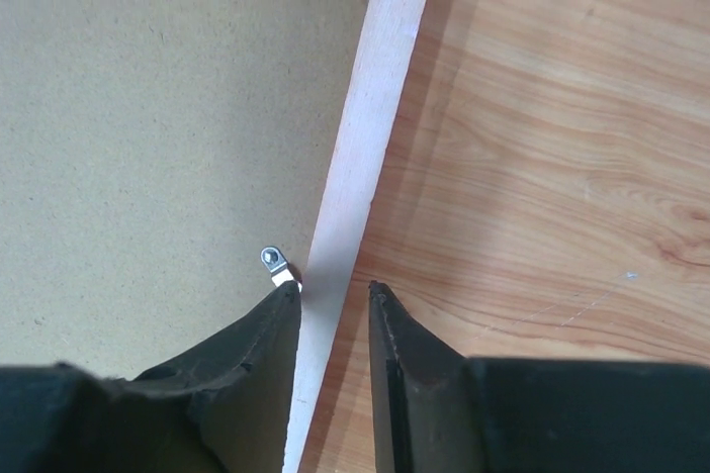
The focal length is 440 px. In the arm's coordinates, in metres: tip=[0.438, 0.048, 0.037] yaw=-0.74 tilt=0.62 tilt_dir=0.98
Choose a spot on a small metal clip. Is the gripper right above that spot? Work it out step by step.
Small metal clip: pixel (275, 264)
Going straight down, the gripper lands at: (331, 286)
Offset right in the picture ≈ -0.023 m
Offset up in the picture ≈ 0.005 m
Picture right, in the arm's axes = (cos(yaw), sin(yaw)) = (cos(-0.74), sin(-0.74)) = (0.738, -0.674)
Picture up, in the arm's axes = (-sin(yaw), cos(yaw)) = (0.674, 0.738)
Move = offset right · picture right + offset up · picture up = -0.023 · (0.738, -0.674) + 0.005 · (0.674, 0.738) = (-0.014, 0.019) m
New position = tip + move = (0.438, 0.048) + (-0.014, 0.019) = (0.424, 0.067) m
Length of the move = √((-0.014)² + 0.019²) = 0.024 m
Lined up (within 0.02 m)? 0.024 ≥ 0.02, so no
